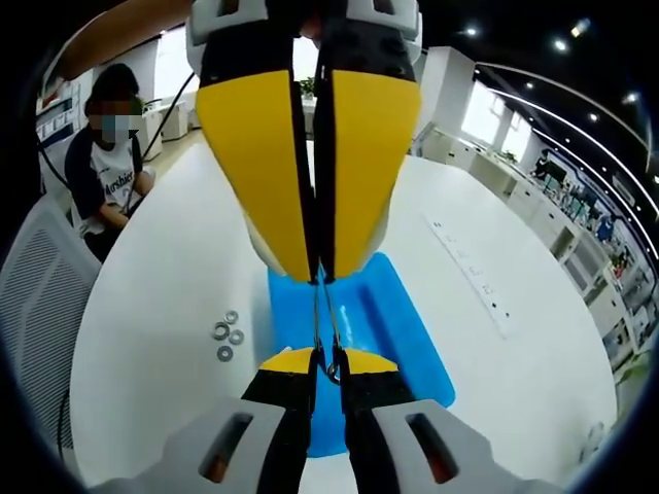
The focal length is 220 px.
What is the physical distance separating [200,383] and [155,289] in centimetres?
12.9

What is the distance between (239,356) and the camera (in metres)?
0.171

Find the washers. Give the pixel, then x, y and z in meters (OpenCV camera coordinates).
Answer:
(234,337), at (-0.093, 0.081, 0.184)

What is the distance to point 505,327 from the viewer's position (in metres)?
0.236

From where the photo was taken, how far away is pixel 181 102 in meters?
2.570

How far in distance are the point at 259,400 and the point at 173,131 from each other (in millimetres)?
4606

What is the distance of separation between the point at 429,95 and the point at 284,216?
4.456m

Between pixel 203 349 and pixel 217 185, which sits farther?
pixel 217 185

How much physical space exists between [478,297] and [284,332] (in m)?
0.280

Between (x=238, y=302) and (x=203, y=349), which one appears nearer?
(x=203, y=349)

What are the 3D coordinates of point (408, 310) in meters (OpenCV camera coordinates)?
(0.069, 0.052, 0.184)

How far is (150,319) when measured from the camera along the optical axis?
0.548 ft

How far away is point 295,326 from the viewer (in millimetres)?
203

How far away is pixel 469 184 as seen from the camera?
70.2 cm

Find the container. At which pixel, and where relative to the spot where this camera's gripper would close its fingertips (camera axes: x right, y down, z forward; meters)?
[396, 341], offset (0.060, 0.025, 0.068)

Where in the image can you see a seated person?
[114, 154]

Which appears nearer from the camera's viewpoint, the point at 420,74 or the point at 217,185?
the point at 217,185

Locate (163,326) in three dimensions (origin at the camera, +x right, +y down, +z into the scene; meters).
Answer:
(-0.175, 0.078, 0.167)

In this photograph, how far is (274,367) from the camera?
0.082 m

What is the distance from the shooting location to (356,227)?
0.047 metres
